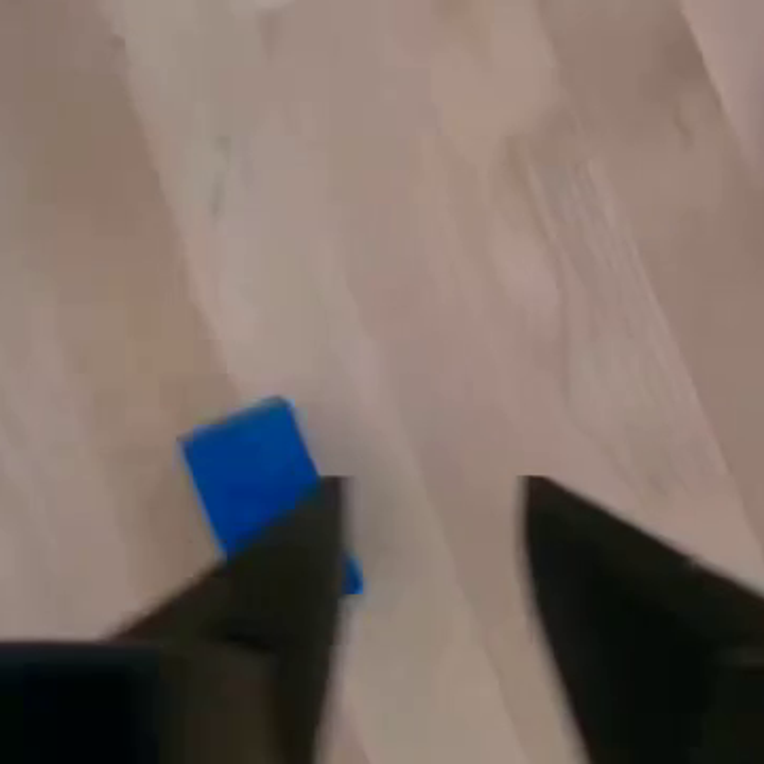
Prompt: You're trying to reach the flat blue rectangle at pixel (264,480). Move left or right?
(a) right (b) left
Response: b

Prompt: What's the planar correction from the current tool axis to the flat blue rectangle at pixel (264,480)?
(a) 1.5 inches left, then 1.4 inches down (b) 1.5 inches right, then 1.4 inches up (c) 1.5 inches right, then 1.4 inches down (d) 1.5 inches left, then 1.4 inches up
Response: a

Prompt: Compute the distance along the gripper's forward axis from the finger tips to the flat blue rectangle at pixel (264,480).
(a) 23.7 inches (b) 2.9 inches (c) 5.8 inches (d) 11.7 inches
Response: b

